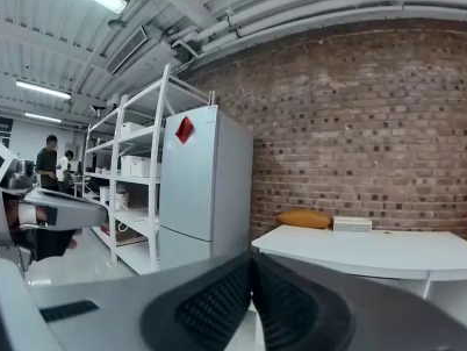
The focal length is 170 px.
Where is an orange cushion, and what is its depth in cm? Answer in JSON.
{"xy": [314, 220], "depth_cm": 114.2}
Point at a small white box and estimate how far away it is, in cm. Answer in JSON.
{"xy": [342, 223], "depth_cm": 105.4}
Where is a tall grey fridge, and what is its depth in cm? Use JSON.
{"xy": [208, 156], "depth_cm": 103.8}
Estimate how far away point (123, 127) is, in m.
1.660
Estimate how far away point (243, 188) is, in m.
1.389
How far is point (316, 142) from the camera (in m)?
1.355
